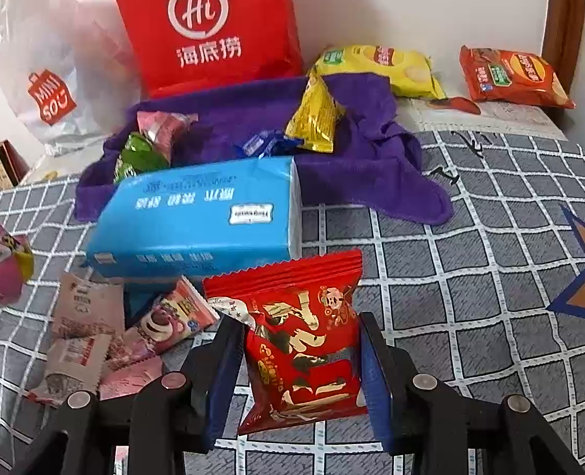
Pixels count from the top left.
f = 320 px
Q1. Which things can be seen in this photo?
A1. There are black gripper fingers, several colourful snack packets, a blue tissue pack, a purple cloth, a red bag, a white plastic bag and a grey checked table covering.

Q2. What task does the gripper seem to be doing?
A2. Picking up or placing a packet

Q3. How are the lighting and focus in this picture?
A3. The scene is evenly and brightly lit, and most of it is fairly clear, with slight softness.

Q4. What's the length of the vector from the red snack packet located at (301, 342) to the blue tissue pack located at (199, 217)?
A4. approximately 13.1 cm

